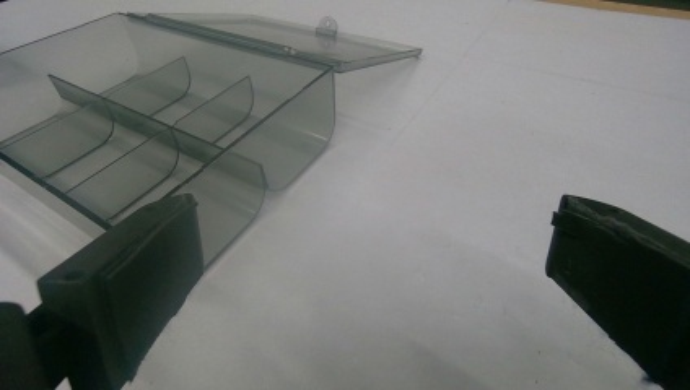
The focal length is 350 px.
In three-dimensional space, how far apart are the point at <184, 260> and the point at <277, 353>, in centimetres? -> 6.5 cm.
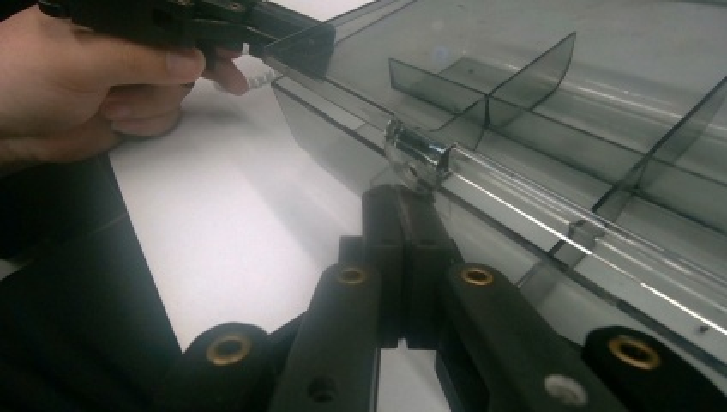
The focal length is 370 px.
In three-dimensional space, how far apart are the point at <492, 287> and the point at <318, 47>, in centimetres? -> 13.6 cm.
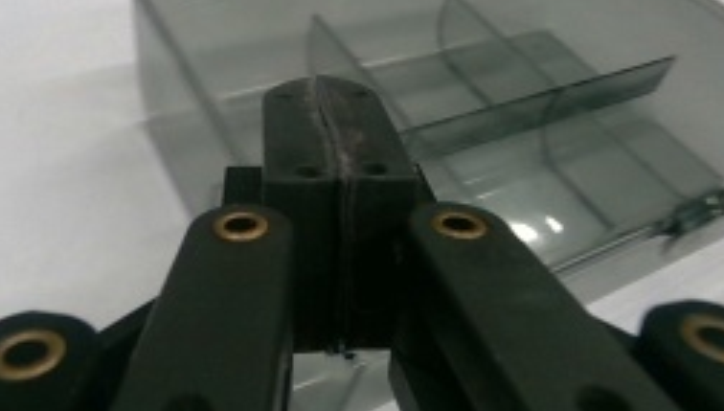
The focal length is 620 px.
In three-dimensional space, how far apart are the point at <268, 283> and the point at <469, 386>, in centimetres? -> 2.3 cm.
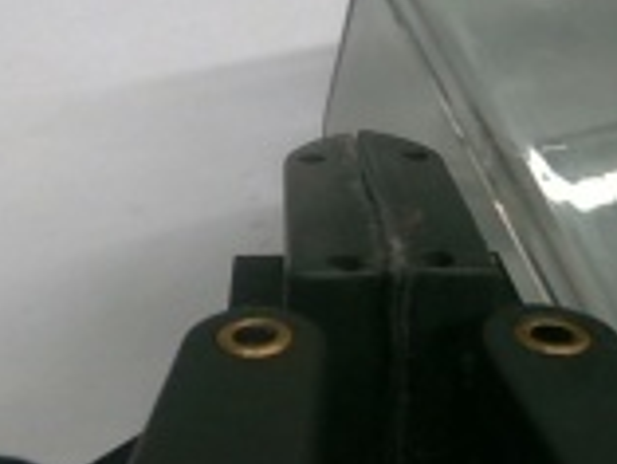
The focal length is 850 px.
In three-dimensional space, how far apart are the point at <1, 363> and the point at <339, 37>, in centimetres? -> 8.0 cm.
